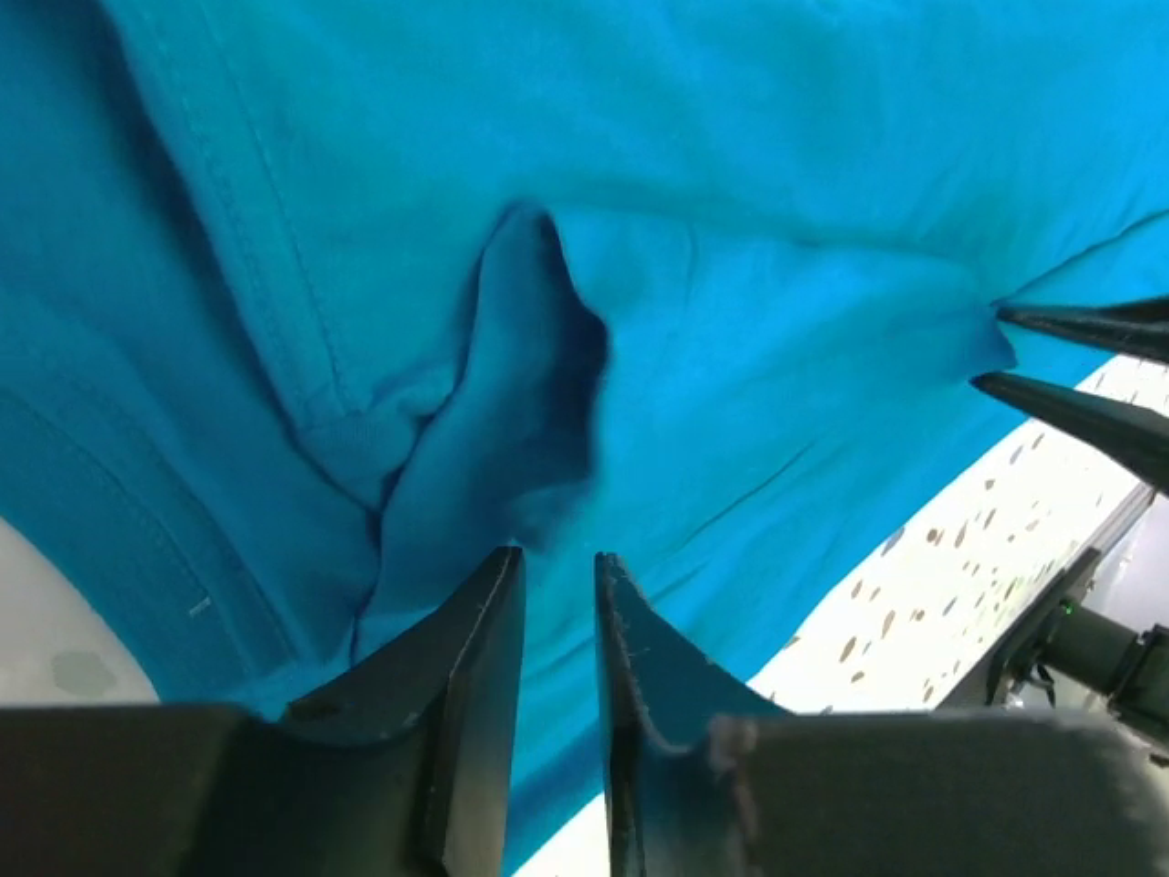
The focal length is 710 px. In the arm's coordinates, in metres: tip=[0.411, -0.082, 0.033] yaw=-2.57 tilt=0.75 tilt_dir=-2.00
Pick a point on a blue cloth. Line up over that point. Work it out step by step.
Blue cloth: pixel (384, 291)
Where the gripper would land: (532, 542)
Offset right in the picture ≈ -0.024 m
Offset up in the picture ≈ 0.058 m
Picture right, in the arm's axes = (cos(yaw), sin(yaw)) = (cos(-2.57), sin(-2.57)) = (-0.841, -0.541)
Picture up, in the arm's axes = (-sin(yaw), cos(yaw)) = (0.541, -0.841)
Move = offset right × picture right + offset up × picture up = -0.024 × (-0.841, -0.541) + 0.058 × (0.541, -0.841) = (0.052, -0.036) m
Goal = tip + move = (0.411, -0.082) + (0.052, -0.036) = (0.463, -0.118) m
Length of the move = √(0.052² + (-0.036)²) = 0.063 m
Lined up before the move (within 0.02 m)? 0.063 ≥ 0.02, so no
